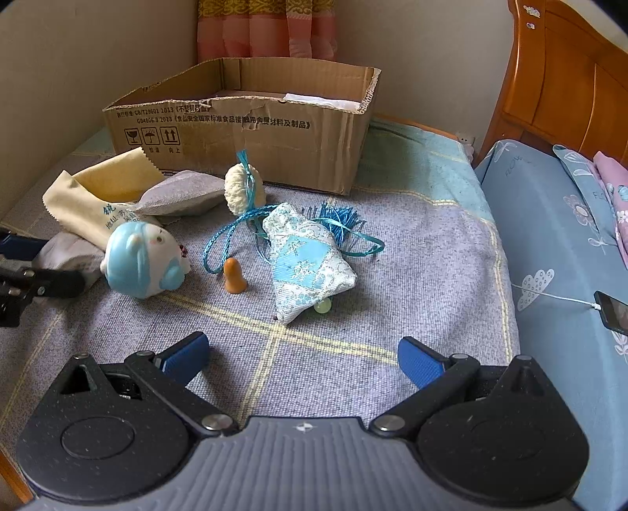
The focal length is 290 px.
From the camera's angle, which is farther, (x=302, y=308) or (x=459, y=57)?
(x=459, y=57)

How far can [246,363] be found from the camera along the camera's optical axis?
145 mm

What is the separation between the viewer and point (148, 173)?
0.202 metres

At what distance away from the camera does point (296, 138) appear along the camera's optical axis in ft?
0.663

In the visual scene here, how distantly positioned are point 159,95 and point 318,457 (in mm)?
382

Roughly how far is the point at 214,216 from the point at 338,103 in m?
0.235

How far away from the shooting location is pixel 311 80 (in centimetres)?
36.6

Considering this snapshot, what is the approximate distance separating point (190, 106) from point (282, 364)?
20.4 centimetres

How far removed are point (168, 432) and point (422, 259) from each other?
0.613 ft

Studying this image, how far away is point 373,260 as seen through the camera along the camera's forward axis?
0.635 ft

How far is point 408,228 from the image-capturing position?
211mm

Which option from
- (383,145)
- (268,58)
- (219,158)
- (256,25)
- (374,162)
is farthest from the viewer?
(256,25)

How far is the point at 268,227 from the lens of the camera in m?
0.190

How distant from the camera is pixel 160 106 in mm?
197

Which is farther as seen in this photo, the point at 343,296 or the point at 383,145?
the point at 383,145

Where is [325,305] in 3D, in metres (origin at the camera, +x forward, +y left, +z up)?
(0.156, -0.010, -0.019)

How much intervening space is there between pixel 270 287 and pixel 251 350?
43 millimetres

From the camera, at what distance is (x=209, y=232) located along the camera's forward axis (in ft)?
0.677

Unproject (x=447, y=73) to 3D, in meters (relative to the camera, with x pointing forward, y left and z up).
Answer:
(0.778, -0.508, 0.704)

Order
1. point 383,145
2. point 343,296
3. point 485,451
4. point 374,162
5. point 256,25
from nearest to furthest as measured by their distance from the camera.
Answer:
point 485,451 < point 343,296 < point 374,162 < point 383,145 < point 256,25

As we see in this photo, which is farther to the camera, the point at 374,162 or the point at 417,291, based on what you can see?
the point at 374,162

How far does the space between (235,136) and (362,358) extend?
18.7 centimetres

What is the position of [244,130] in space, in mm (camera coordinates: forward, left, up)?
(205, 47, 109)
